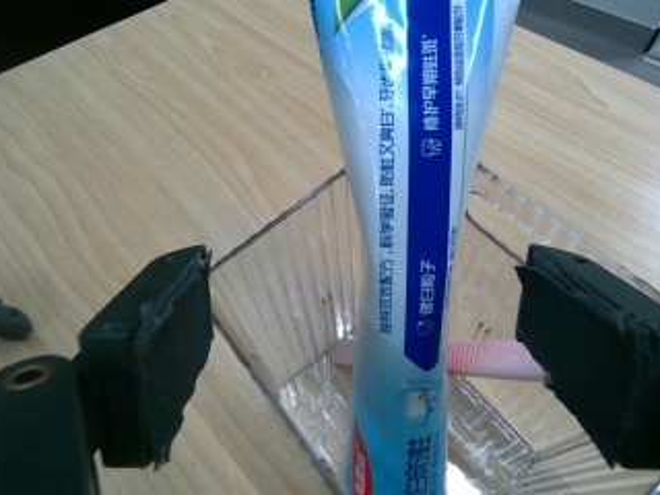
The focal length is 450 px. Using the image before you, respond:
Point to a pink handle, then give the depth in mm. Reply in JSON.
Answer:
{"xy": [493, 361], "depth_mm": 147}

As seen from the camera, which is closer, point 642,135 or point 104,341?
point 104,341

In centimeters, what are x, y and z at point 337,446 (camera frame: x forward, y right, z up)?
(20.0, 0.3, -8.9)

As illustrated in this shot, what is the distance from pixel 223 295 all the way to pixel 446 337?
6.7 centimetres

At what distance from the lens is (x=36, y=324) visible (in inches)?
9.58

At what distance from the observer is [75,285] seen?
0.839ft

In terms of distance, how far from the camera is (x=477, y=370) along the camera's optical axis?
0.496 feet

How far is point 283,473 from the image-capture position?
0.196 metres

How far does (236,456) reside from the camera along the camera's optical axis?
201 mm

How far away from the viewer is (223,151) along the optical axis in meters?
0.311

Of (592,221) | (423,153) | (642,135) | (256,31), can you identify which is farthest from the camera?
(256,31)

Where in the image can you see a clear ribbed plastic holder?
(293, 300)

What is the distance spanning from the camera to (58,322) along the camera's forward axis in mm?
243

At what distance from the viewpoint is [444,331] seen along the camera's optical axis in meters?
0.125

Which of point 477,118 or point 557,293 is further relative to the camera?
point 477,118

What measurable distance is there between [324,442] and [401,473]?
0.070m

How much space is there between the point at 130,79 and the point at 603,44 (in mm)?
1459

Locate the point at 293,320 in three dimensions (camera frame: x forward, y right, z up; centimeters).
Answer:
(17.9, -1.4, -2.9)
